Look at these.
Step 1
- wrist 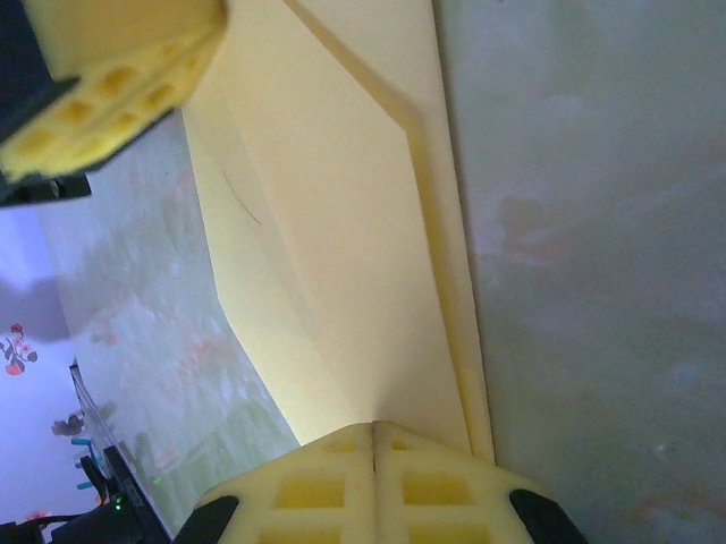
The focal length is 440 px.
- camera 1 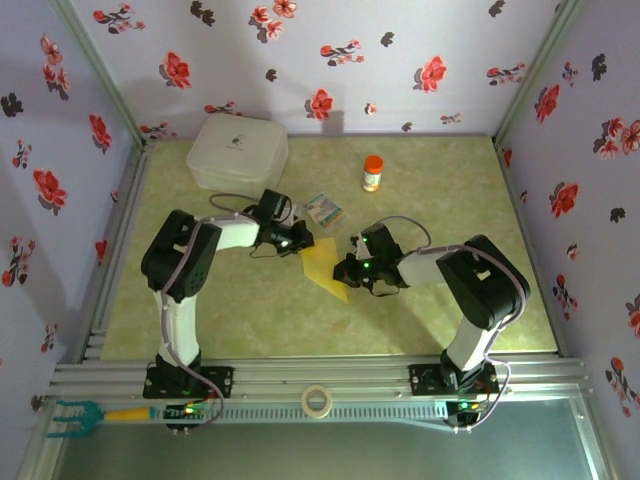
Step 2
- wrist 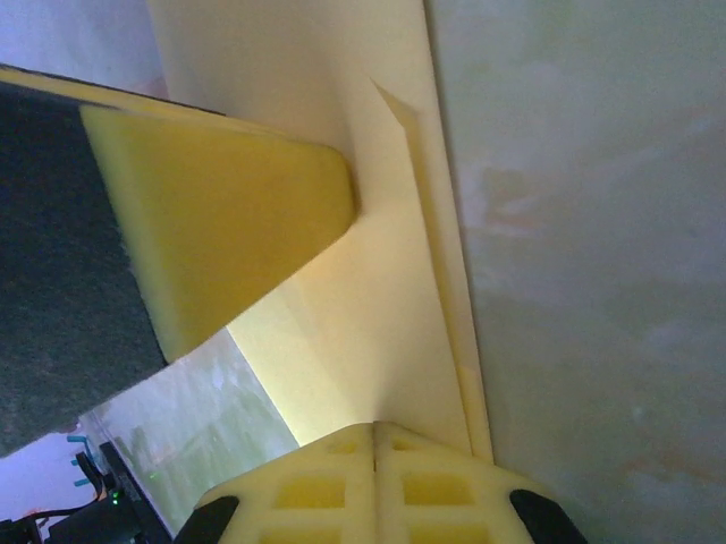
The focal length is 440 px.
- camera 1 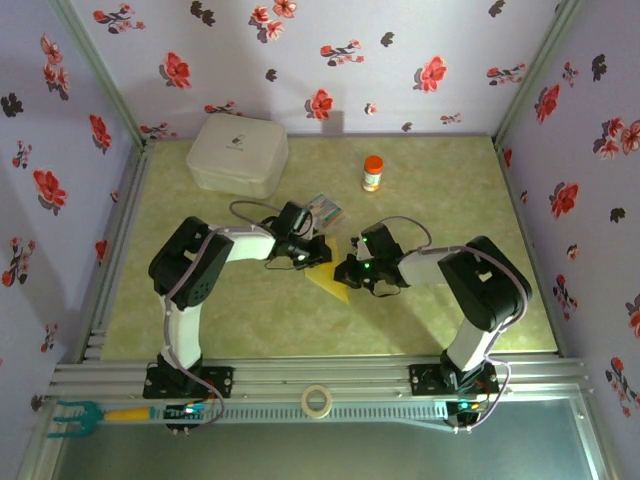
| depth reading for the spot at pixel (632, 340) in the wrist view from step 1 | 2.1 inches |
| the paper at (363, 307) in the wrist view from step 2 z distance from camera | 3.5 inches |
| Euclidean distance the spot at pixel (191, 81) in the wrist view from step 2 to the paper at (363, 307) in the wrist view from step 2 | 3.2 inches |
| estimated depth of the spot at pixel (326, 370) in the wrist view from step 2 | 4.1 inches |
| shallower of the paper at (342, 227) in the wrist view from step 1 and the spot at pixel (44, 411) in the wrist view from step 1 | The paper at (342, 227) in the wrist view from step 1 |
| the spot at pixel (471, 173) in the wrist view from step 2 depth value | 2.5 inches |
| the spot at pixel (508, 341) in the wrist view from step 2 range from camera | 2.6 inches |
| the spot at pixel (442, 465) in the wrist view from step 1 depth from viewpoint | 2.8 inches |
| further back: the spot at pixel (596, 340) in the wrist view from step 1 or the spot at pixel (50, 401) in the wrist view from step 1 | The spot at pixel (50, 401) in the wrist view from step 1 |
